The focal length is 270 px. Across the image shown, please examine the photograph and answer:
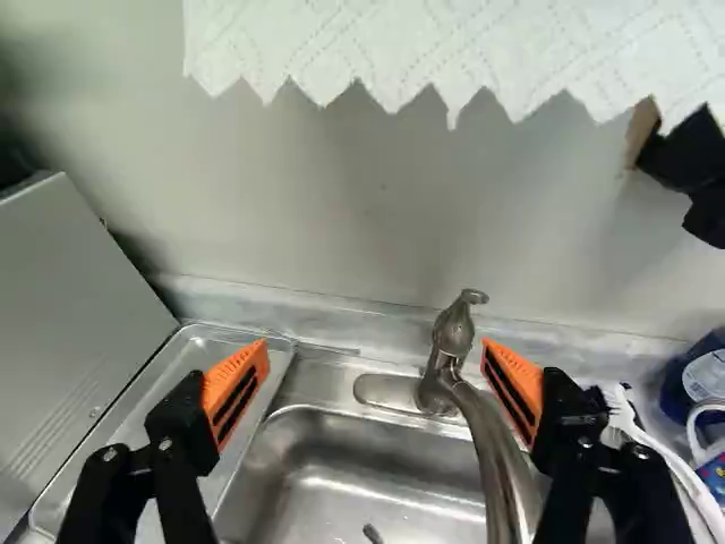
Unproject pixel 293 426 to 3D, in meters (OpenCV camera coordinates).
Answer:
(-0.130, 0.236, 0.446)

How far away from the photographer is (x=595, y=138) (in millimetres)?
254

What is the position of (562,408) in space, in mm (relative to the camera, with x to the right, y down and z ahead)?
(80, 53, 113)

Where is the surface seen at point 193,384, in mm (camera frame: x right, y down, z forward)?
(-85, 48, 128)

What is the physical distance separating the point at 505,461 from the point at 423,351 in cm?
28.7

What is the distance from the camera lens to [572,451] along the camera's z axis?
0.328ft

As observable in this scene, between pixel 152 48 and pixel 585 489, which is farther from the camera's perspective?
pixel 152 48

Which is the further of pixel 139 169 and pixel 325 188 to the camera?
pixel 139 169

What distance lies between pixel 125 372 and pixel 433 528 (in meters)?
0.581

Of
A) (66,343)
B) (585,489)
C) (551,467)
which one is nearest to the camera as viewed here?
(585,489)

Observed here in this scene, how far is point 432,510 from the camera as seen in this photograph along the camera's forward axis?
48.3 cm

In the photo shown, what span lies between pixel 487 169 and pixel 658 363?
15.97 inches

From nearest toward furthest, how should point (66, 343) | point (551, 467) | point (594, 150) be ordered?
point (551, 467)
point (594, 150)
point (66, 343)

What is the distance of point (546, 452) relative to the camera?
11.3 cm

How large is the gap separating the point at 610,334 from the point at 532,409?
40.8 centimetres

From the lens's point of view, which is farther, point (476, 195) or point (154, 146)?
point (154, 146)

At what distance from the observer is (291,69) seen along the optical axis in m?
0.089

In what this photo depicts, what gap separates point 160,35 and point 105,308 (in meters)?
0.354

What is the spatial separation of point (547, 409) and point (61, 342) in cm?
51.8

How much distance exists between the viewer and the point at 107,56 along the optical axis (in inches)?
11.03

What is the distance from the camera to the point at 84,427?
0.367 metres

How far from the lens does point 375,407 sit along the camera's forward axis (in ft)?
1.401

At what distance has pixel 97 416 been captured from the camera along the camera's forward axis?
15.15 inches
